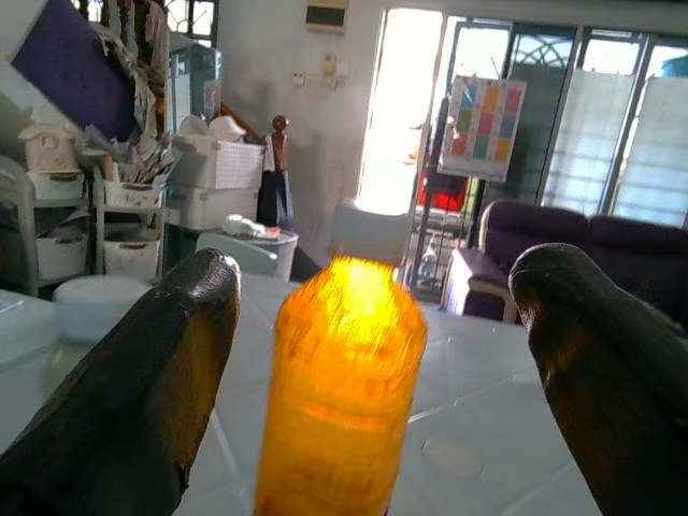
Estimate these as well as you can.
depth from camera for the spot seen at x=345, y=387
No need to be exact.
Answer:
13 centimetres
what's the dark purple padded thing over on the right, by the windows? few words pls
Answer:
a sofa
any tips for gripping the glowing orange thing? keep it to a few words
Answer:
grip its sides gently, keep upright
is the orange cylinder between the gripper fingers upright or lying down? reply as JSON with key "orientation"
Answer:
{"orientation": "upright"}
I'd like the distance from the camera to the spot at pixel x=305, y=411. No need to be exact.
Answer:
13 centimetres
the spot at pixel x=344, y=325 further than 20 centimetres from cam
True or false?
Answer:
false
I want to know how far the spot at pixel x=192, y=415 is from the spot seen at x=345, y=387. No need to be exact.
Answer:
6 centimetres
